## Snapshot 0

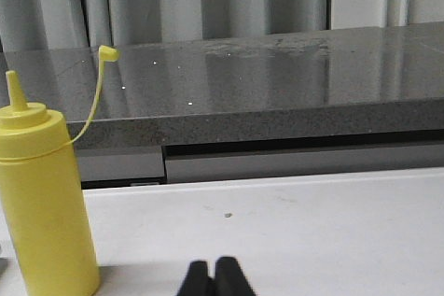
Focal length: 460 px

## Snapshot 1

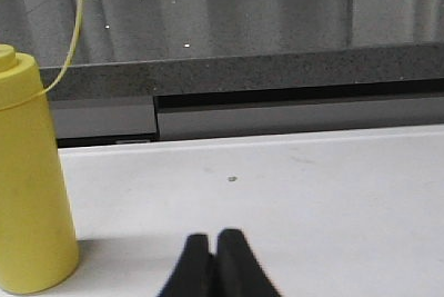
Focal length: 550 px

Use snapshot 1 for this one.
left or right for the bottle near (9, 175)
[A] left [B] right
A
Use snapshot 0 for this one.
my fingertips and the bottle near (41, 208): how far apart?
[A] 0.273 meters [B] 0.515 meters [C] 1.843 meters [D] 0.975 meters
A
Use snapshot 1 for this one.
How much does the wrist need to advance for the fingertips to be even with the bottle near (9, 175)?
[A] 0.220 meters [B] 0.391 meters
A
